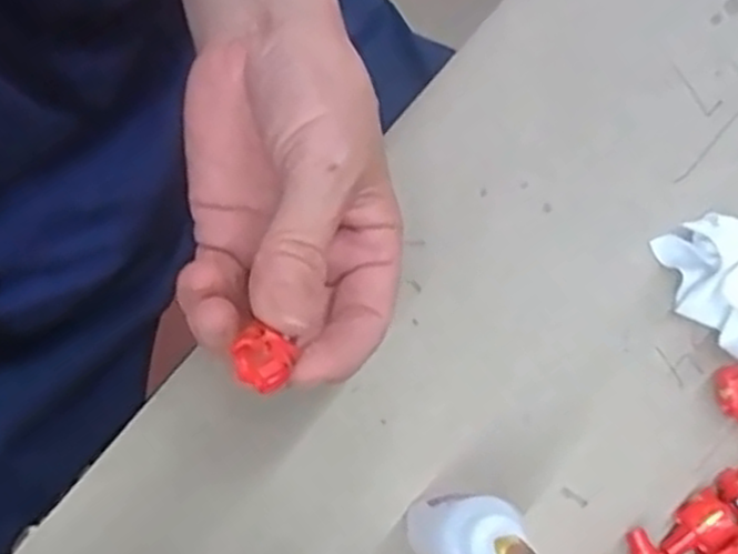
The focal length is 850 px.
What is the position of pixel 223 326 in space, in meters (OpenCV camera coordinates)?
(-0.041, 0.014, 0.243)

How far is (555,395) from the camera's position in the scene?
307mm

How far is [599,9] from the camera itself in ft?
1.095

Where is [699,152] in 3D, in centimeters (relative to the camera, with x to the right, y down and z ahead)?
(12.7, -4.8, 32.4)

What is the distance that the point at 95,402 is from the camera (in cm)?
49.2

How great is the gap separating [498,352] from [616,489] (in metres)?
0.063

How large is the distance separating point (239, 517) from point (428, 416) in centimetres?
7.4

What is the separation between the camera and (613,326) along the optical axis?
1.024 feet

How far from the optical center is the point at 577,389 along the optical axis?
30.8 centimetres

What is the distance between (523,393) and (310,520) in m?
0.087

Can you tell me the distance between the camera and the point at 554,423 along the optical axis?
0.306 meters

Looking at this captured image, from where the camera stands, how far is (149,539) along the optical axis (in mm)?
293

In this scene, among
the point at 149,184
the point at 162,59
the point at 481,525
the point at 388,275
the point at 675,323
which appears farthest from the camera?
the point at 149,184

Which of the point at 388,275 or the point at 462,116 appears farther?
the point at 462,116

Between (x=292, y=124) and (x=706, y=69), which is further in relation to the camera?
(x=706, y=69)

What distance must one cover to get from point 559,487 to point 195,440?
0.129m

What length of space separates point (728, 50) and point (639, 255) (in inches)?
3.66

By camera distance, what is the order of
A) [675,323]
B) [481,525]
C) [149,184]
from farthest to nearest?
[149,184] → [675,323] → [481,525]

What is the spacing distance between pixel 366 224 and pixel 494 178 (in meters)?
0.068

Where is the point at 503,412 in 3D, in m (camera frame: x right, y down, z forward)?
(0.048, 0.048, 0.305)

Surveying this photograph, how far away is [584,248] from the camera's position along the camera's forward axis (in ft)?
1.040

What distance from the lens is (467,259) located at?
313 millimetres

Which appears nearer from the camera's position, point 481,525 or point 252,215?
point 481,525
